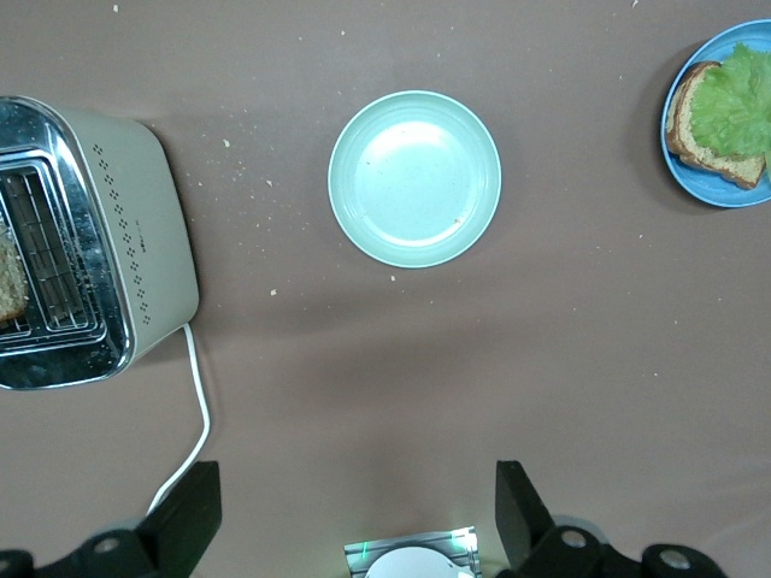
**A crop window is centered on the lettuce at (731, 101). To re-center it on the toaster at (92, 219), which way should it slide, left or right?
(A) left
(B) right**
(A) left

**If the arm on the image's left takes whichever of the two is further left, which does it take, the toaster at (92, 219) or the slice at (742, 171)?
(A) the slice
(B) the toaster**
(B) the toaster

**Which way does the lettuce at (731, 101) travel if it's shoved outward, away from the photo's middle, right or left?
(A) left
(B) right**
(B) right

